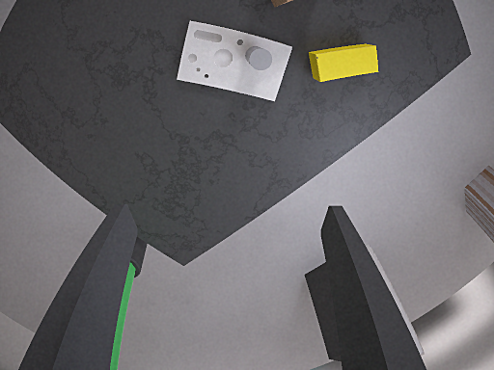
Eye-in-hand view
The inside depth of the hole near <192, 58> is 0.3 centimetres.
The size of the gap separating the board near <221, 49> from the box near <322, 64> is 2.5 centimetres.
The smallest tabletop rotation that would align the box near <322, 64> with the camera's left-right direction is 14°.
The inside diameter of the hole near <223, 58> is 2.4 centimetres.
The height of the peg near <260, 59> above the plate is 5.1 centimetres.
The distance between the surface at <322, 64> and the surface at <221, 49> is 12.9 centimetres.
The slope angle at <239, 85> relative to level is 0°.
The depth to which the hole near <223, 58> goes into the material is 0.3 centimetres.
